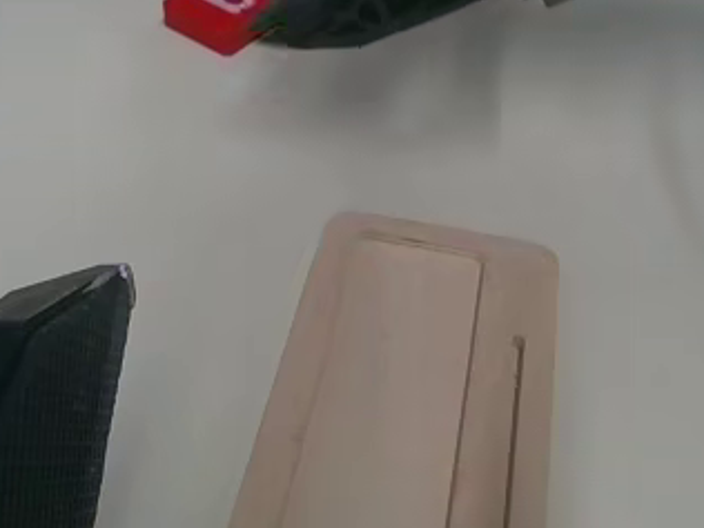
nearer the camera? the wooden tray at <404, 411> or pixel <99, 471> pixel <99, 471>
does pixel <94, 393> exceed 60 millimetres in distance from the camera yes
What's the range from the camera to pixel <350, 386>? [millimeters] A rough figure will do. 215
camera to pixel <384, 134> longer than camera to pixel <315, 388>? yes
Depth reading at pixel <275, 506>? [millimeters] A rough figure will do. 192
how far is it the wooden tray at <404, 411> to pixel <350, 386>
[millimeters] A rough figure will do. 14
